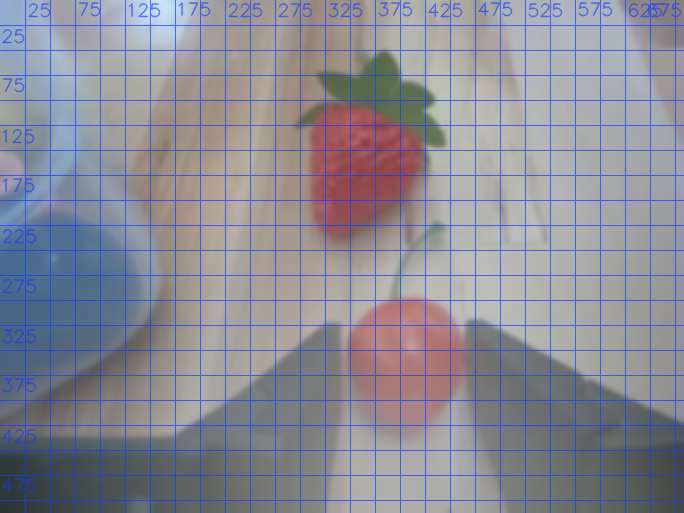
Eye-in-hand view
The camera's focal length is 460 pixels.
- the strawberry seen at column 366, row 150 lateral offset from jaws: Left by 0.009 metres
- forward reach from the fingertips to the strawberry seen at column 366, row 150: 0.022 metres
